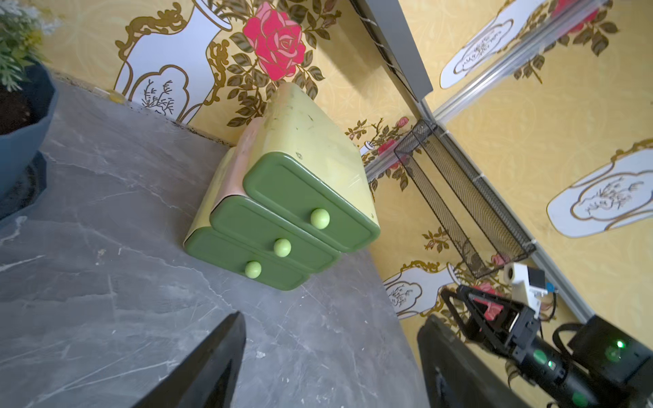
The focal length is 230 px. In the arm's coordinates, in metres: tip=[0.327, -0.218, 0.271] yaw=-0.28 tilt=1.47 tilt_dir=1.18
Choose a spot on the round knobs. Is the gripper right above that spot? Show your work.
Round knobs: pixel (320, 217)
Going straight down, the gripper lands: below the picture
Error right in the picture ≈ 0.051 m
Error up in the picture ≈ 0.161 m
Picture right, in the arm's axes = (cos(yaw), sin(yaw)) = (cos(-0.28), sin(-0.28)) = (0.961, -0.276)
Picture up, in the arm's axes = (-sin(yaw), cos(yaw)) = (0.276, 0.961)
Move = error right * picture right + error up * picture up = 0.051 * (0.961, -0.276) + 0.161 * (0.276, 0.961) = (0.093, 0.141) m
Goal = tip + move = (0.327, -0.218) + (0.093, 0.141) = (0.420, -0.077) m
Length of the move = sqrt(0.093^2 + 0.141^2) = 0.169 m
Lined up (within 0.02 m)? 0.169 >= 0.02, so no
